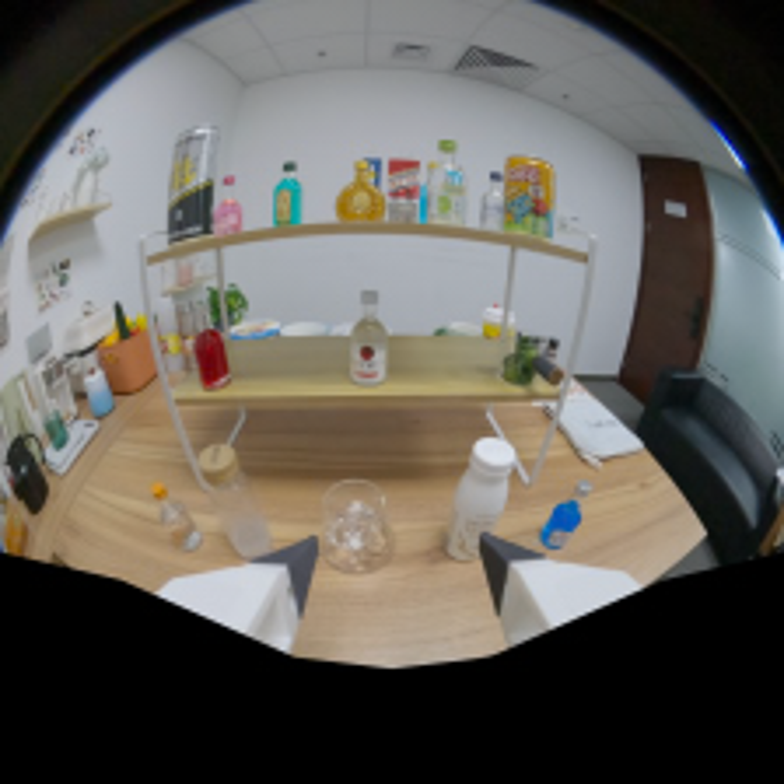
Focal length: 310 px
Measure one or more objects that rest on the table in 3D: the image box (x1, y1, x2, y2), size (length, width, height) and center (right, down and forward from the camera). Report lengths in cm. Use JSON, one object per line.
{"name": "white plastic bottle", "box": [444, 438, 514, 560], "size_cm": [4.6, 3.5, 15.2], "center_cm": [8.3, 12.1, 27.9]}
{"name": "small bottle with orange cap", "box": [150, 483, 203, 553], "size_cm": [3.9, 2.1, 9.9], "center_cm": [-24.5, 14.9, 26.0]}
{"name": "clear glass cup", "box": [322, 480, 392, 574], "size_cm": [7.5, 7.3, 7.2], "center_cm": [-3.9, 14.8, 30.4]}
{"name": "small blue bottle", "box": [539, 483, 592, 550], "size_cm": [4.1, 3.1, 9.9], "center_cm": [20.3, 14.7, 29.5]}

